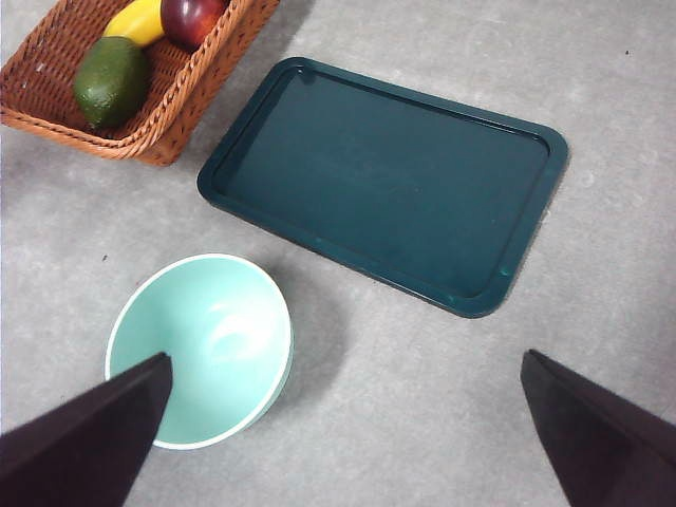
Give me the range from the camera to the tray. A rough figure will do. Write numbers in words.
Thirty-eight centimetres.
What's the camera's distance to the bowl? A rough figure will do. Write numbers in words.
Thirty-four centimetres.
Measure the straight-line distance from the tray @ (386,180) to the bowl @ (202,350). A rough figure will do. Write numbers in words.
Nineteen centimetres.
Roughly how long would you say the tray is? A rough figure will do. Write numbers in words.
Twenty-seven centimetres.
